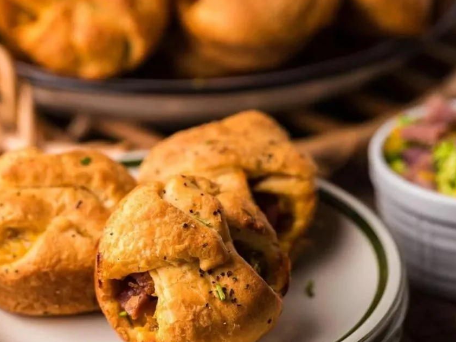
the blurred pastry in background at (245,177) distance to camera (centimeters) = 45.5
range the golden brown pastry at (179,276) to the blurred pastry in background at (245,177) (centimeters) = 7.0
